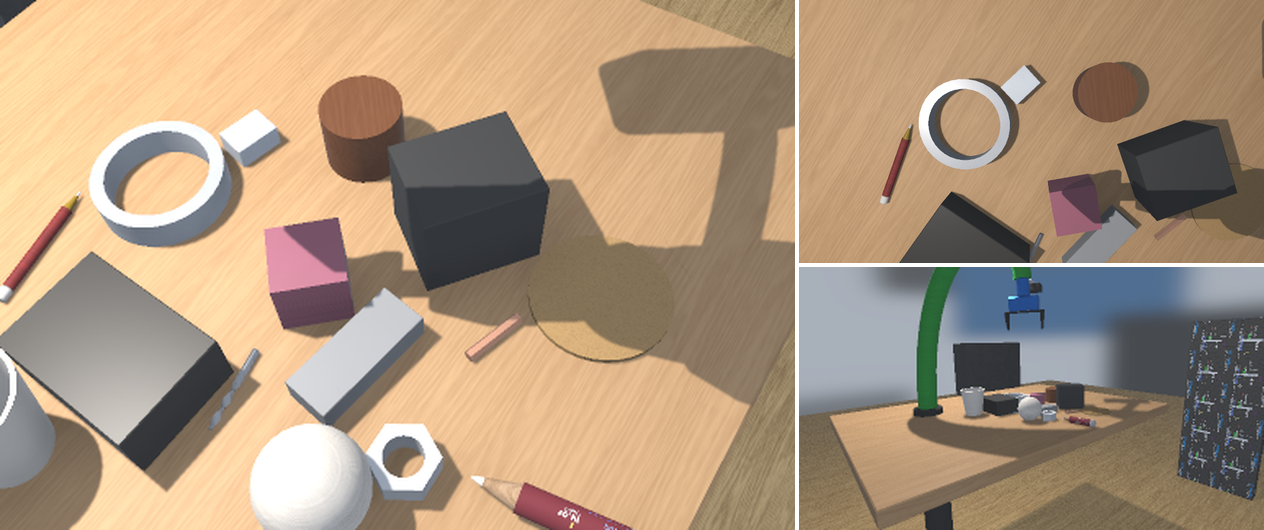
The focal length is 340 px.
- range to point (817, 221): 40.5 centimetres
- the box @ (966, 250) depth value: 35.9 centimetres
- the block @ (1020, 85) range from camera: 36.6 centimetres
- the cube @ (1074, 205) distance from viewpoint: 35.0 centimetres
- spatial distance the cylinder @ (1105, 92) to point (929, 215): 24.5 centimetres
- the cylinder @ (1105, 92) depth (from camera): 33.5 centimetres
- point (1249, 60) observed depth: 37.7 centimetres
